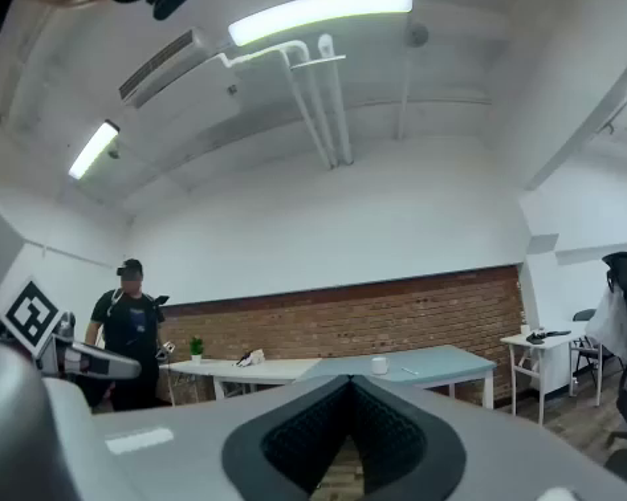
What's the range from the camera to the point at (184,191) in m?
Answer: 2.8
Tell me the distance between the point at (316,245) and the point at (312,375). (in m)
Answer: 1.1
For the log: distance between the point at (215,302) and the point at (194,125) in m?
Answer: 1.9
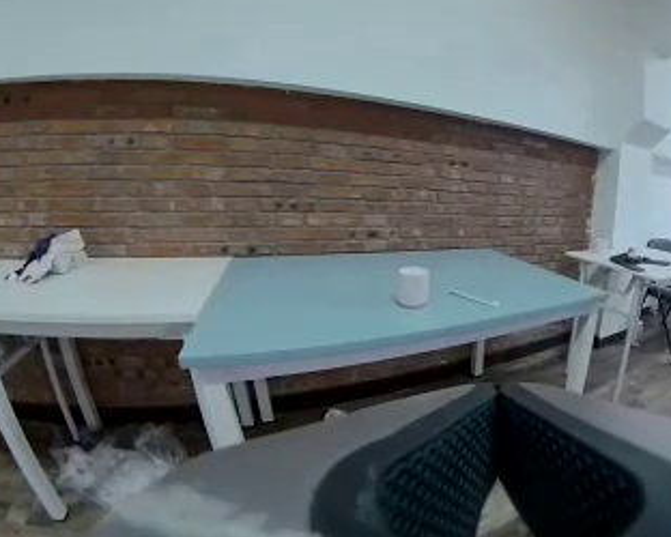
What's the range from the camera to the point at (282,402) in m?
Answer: 1.5
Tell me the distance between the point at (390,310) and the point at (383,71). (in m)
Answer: 0.9
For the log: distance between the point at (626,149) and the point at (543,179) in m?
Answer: 0.6
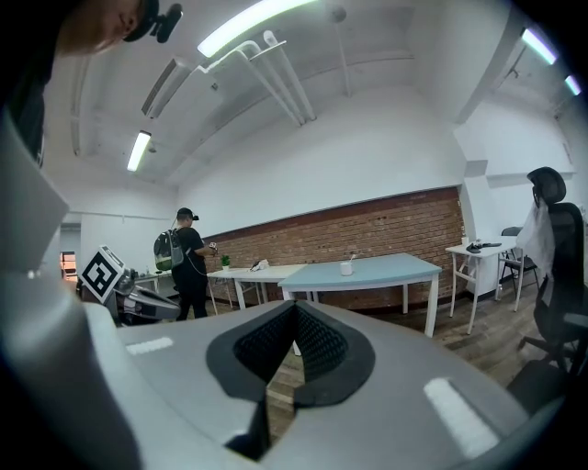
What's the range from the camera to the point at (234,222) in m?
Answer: 2.1
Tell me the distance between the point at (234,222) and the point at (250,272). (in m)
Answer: 0.9
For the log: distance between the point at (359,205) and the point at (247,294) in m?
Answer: 2.1
